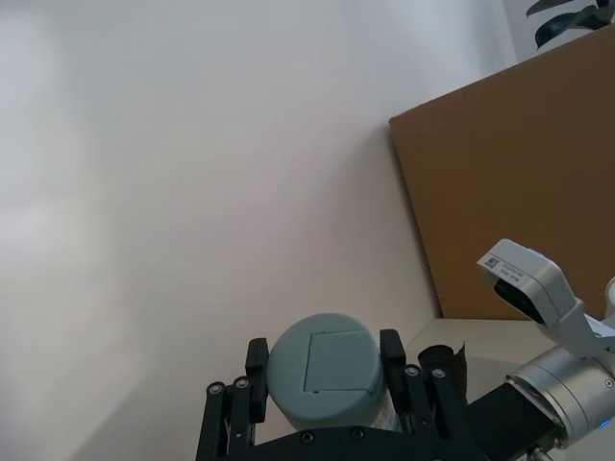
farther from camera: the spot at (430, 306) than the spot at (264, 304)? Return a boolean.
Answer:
True
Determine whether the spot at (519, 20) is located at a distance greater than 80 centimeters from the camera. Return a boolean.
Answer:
True
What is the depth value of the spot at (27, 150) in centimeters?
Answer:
42.1 centimeters.
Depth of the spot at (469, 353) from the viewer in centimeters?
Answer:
76.1 centimeters.
